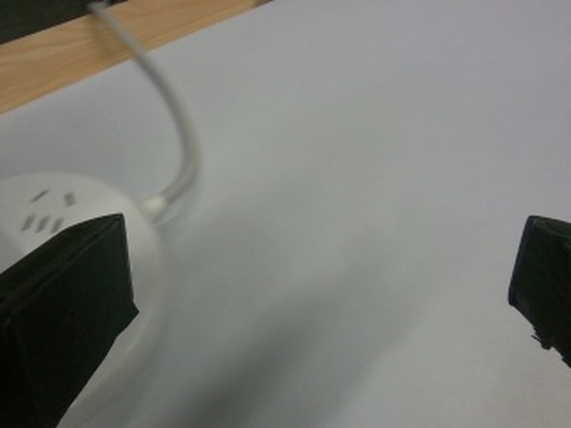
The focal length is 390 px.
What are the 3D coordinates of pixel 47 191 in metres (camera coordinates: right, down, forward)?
(-0.112, -0.010, 0.180)

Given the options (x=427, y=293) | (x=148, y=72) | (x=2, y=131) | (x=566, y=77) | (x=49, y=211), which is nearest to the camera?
(x=49, y=211)

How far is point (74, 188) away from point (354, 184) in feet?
0.502

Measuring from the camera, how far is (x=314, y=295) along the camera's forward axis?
199 millimetres

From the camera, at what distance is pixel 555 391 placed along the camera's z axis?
185 mm

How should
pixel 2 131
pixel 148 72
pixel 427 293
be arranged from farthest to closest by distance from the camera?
pixel 148 72 > pixel 2 131 > pixel 427 293

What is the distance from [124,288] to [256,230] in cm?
13.3

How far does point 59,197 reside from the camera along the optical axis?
179 mm

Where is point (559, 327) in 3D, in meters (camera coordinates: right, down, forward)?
(0.053, 0.022, 0.075)

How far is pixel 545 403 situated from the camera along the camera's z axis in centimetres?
18.2

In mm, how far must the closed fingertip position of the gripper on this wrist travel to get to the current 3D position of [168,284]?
95

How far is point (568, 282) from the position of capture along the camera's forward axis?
7.3 centimetres

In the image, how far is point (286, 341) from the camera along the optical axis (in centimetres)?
18.5

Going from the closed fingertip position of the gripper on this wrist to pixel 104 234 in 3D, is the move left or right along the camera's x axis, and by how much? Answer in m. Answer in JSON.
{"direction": "left", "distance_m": 0.045}

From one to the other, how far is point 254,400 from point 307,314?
47mm

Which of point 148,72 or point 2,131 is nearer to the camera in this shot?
point 2,131

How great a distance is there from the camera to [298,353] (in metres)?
0.183

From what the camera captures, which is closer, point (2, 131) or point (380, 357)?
point (380, 357)

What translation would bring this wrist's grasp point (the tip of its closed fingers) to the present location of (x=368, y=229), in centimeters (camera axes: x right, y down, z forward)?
(3.9, 0.1, 10.9)

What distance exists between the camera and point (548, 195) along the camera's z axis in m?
0.249

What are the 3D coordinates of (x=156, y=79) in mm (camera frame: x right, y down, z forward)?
(-90, -94, 268)

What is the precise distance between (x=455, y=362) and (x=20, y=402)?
0.184 m

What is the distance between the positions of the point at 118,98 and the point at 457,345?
9.90 inches

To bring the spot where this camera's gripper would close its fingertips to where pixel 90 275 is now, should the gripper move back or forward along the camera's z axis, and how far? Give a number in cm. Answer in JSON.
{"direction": "back", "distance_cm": 4.1}

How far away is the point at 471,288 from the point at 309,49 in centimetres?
21.1

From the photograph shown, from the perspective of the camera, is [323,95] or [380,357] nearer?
[380,357]

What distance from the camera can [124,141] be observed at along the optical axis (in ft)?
0.783
